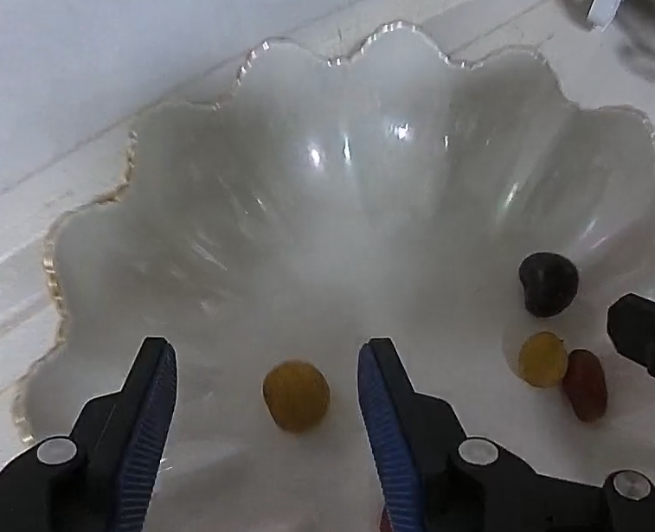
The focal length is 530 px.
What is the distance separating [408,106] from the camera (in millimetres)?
239

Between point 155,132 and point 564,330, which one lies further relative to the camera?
point 564,330

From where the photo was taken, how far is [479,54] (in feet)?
1.073

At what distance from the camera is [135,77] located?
0.198 metres

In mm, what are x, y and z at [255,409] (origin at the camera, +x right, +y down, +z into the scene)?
(-28, 59, 211)

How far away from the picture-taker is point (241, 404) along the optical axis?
211mm

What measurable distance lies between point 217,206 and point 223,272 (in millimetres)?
29

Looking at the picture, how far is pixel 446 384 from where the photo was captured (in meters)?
0.221

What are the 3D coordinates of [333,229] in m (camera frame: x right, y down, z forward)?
(0.003, -0.017, 0.246)

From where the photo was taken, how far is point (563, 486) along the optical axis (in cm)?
7.7

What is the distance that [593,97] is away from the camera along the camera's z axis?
1.034 feet

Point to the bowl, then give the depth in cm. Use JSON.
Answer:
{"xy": [601, 150], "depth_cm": 22.3}

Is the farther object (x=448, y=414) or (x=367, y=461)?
(x=367, y=461)

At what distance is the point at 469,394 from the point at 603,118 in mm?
140

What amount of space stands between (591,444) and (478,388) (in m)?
0.059

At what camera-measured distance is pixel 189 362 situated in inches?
8.24

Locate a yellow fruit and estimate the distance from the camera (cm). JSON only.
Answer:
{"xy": [294, 396], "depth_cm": 19.8}

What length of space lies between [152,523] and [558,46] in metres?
0.379

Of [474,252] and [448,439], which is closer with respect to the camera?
[448,439]
